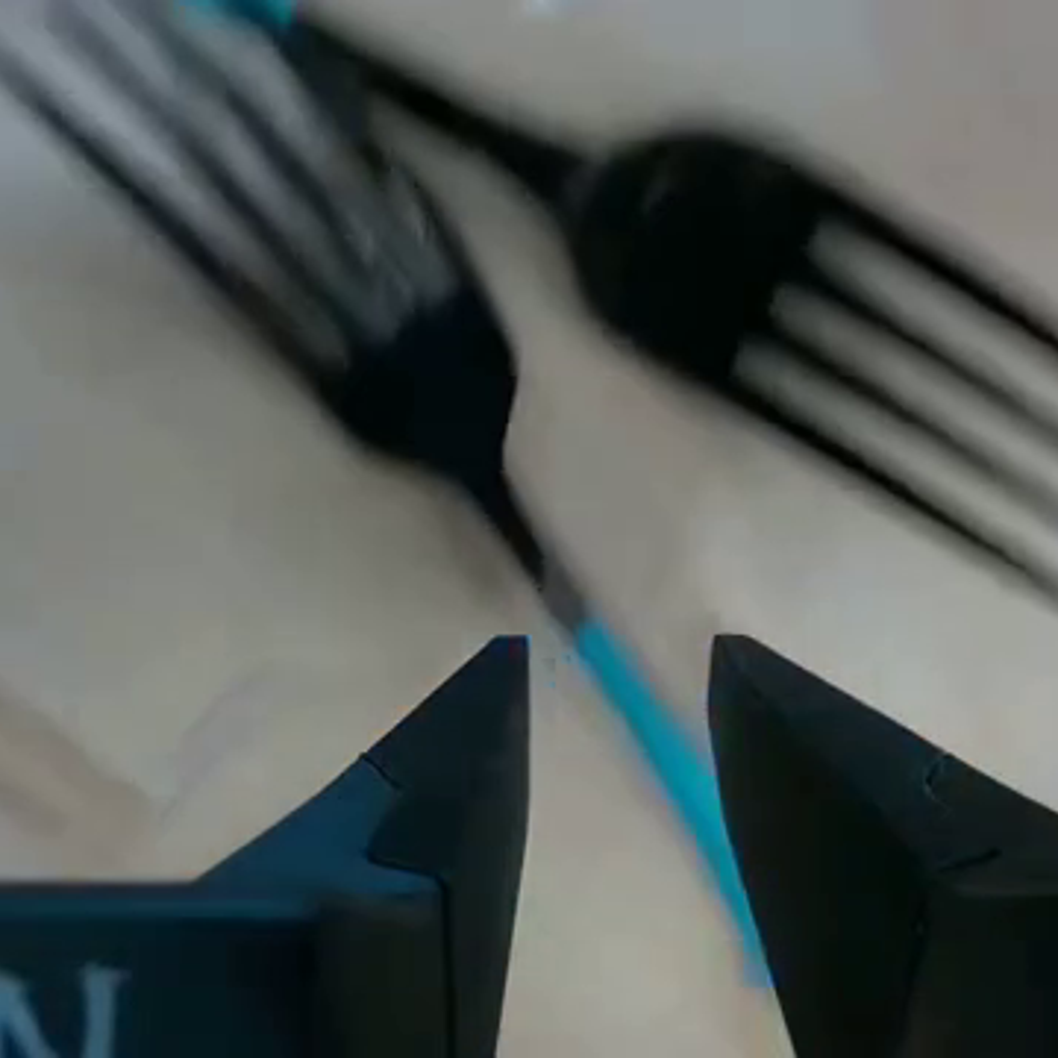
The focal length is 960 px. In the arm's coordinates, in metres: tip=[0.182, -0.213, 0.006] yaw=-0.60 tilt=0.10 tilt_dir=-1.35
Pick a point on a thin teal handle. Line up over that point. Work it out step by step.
Thin teal handle: pixel (645, 747)
Spot straight below the gripper: (622, 607)
Gap right in the image ≈ 0.004 m
Gap up in the image ≈ -0.024 m
Image right, in the arm's axes = (cos(yaw), sin(yaw)) = (cos(-0.60), sin(-0.60)) = (0.825, -0.565)
Image up, in the arm's axes = (-sin(yaw), cos(yaw)) = (0.565, 0.825)
Move = gap right · image right + gap up · image up = 0.004 · (0.825, -0.565) + (-0.024) · (0.565, 0.825) = (-0.010, -0.022) m
New position = tip + move = (0.182, -0.213) + (-0.010, -0.022) = (0.172, -0.235) m
Length of the move = √((-0.010)² + (-0.022)²) = 0.024 m
Lined up to begin with (within 0.02 m)? 0.024 ≥ 0.02, so no
